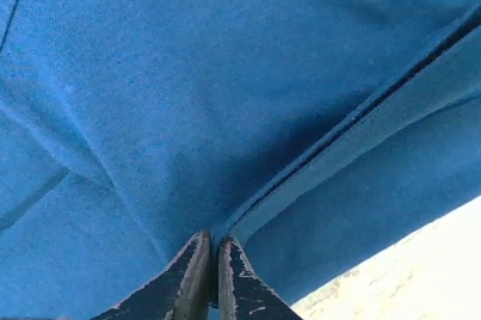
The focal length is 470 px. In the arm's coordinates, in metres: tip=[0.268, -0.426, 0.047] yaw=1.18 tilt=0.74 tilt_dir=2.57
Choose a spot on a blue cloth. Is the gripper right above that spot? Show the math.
Blue cloth: at (93, 82)
Spot straight below the gripper: (208, 232)
Error right in the image ≈ -0.037 m
Error up in the image ≈ 0.052 m
Image right, in the arm's axes = (cos(yaw), sin(yaw)) = (cos(1.18), sin(1.18)) = (0.381, 0.925)
Image up, in the arm's axes = (-sin(yaw), cos(yaw)) = (-0.925, 0.381)
Move = error right * image right + error up * image up = -0.037 * (0.381, 0.925) + 0.052 * (-0.925, 0.381) = (-0.062, -0.014) m
New position = tip + move = (0.268, -0.426) + (-0.062, -0.014) = (0.206, -0.440) m
Distance to move = sqrt((-0.062)^2 + (-0.014)^2) = 0.064 m
Lined up (within 0.02 m)? 0.064 >= 0.02, so no
